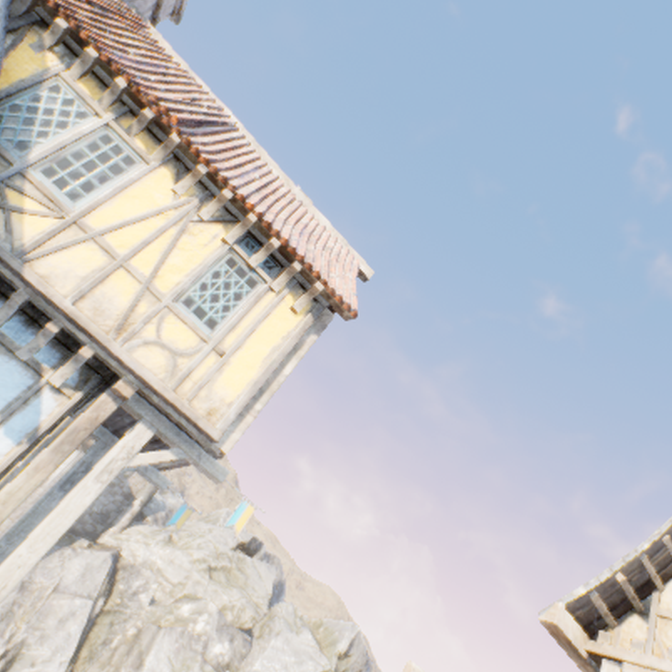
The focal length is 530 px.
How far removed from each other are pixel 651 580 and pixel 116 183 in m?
8.96

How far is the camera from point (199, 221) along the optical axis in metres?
8.53

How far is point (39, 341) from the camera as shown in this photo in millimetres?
7451

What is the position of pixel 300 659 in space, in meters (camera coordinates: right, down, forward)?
(-2.03, 21.05, 37.11)

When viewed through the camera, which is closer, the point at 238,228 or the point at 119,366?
the point at 119,366

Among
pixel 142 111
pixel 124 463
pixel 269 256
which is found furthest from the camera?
pixel 269 256

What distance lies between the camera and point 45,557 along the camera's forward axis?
39.8 meters

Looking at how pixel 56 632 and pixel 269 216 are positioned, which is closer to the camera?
pixel 269 216

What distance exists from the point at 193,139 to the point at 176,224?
1.45m

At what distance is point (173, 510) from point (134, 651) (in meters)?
12.0

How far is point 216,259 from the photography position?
8514mm

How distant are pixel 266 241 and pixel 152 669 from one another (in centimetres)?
3539

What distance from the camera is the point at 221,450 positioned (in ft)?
26.3

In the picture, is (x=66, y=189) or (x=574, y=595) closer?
(x=574, y=595)

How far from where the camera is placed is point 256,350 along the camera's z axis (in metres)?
8.55

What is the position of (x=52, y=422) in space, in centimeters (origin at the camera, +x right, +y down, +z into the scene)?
(-353, 105, 745)

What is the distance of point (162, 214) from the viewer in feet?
27.2

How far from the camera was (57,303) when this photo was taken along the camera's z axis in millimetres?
7225

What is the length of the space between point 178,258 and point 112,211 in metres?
1.05

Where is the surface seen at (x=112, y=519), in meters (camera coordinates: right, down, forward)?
(-16.40, 13.56, 43.97)

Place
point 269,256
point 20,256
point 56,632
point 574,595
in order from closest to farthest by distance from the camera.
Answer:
point 574,595, point 20,256, point 269,256, point 56,632

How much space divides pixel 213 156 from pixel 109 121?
1.76 meters

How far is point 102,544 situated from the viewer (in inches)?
1679
